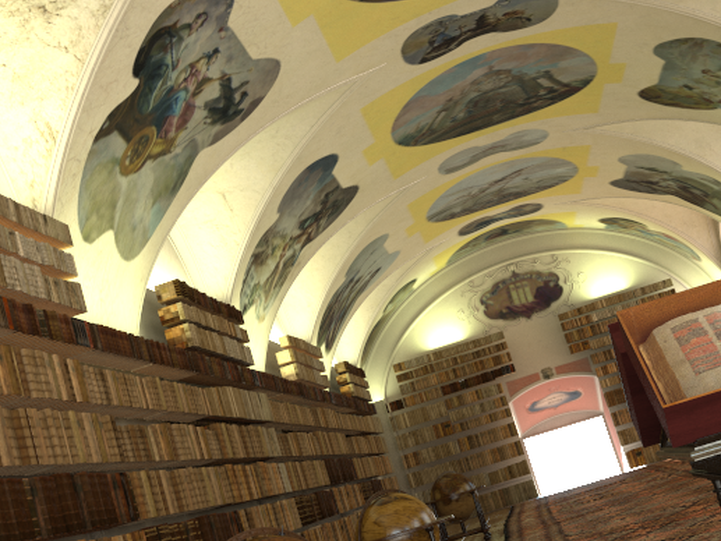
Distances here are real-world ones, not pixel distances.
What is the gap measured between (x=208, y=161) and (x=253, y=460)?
483 cm

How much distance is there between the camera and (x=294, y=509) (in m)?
19.2

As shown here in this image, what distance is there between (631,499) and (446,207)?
32.2 ft

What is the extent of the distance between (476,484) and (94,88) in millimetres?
25575

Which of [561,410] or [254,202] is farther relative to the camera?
[561,410]

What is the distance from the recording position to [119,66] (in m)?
12.5

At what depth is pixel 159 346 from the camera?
14.4 metres

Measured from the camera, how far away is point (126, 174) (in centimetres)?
1412

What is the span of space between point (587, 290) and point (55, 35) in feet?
89.3

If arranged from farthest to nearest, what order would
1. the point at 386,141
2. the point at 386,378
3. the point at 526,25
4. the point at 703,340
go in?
1. the point at 386,378
2. the point at 386,141
3. the point at 526,25
4. the point at 703,340

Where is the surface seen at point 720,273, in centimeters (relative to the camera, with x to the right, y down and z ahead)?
(1015, 8, 3532)

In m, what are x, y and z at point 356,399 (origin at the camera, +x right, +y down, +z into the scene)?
(-0.11, 3.25, 31.43)

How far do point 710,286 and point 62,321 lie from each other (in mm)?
6629

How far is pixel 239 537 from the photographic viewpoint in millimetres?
6867

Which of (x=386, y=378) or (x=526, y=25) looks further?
(x=386, y=378)

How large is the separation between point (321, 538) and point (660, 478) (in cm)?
882

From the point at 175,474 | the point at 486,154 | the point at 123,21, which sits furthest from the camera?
the point at 486,154

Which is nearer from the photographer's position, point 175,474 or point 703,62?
point 175,474

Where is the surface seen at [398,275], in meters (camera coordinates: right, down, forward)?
(1.04, 0.13, 34.39)

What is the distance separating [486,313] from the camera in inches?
1469

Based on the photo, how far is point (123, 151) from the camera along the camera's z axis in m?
13.7

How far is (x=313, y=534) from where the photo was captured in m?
20.0

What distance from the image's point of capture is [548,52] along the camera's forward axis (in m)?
20.4
